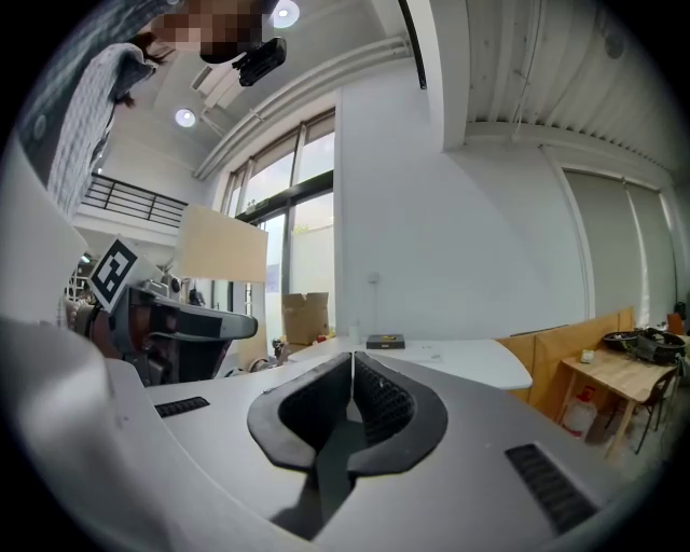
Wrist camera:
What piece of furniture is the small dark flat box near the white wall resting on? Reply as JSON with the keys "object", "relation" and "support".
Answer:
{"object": "small dark flat box", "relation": "on", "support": "white table"}
In the actual world, the point near <385, 342> is how far from pixel <230, 372>? (Unit: m) Answer in a sentence.
Answer:
I get 1.45 meters.
between pixel <308, 302> and pixel <446, 302> which is further from camera
Tell me briefly.
Answer:
pixel <308, 302>
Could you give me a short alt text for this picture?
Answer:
Fisheye view from a gripper in a bright, white-walled workspace
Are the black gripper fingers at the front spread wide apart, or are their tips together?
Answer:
The tips of the black gripper fingers are together.
Tell me the distance from the camera to the point near <385, 342>. (Unit: m) Tell me briefly.
Answer:
Estimated at 0.94 meters.
